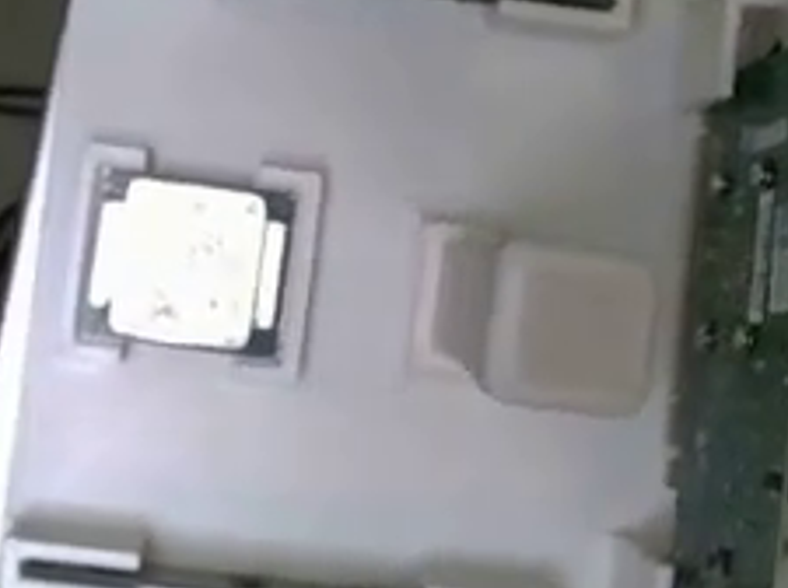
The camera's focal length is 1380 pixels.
Question: Which direction should a lid resting on the square processor chip located at (187, 260) be shifted in the image to cover the green card located at (751, 362) instead, left or right?
Answer: Right.

Question: If y grows downward from the top of the photo, does the green card located at (751, 362) have a bigger y than the square processor chip located at (187, 260)?
Answer: Yes.

Question: Splitting the image with a vertical line between the green card located at (751, 362) and the square processor chip located at (187, 260), is the green card located at (751, 362) in the left or right part?
Answer: Right.

